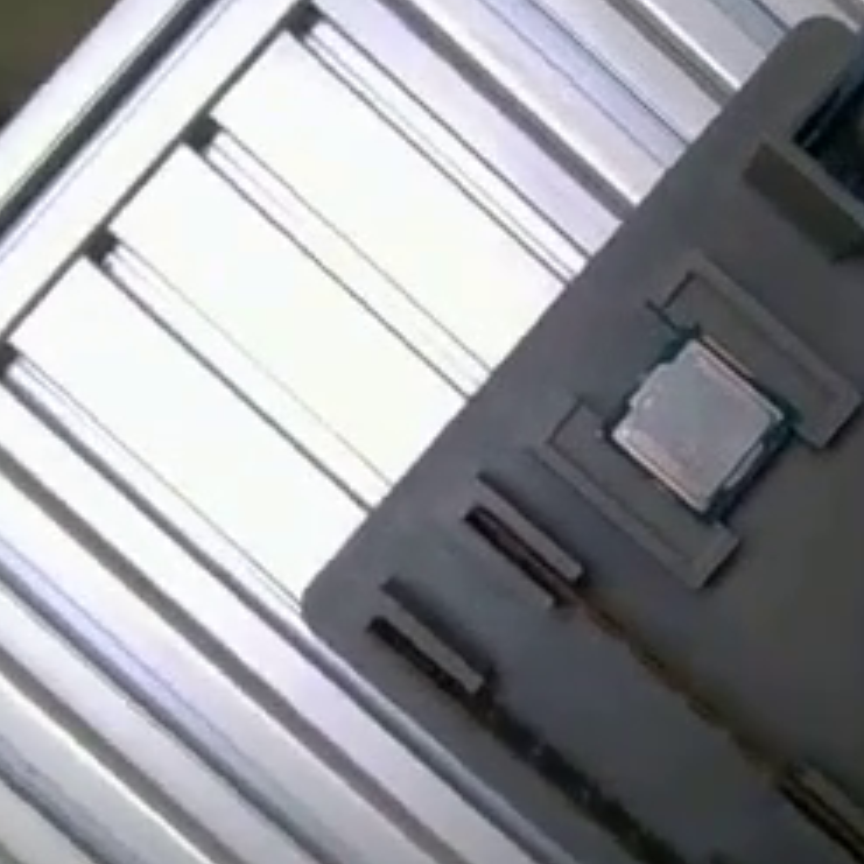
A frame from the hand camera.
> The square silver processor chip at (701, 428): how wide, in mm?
About 35 millimetres
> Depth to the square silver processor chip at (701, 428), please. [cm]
About 34.1 centimetres
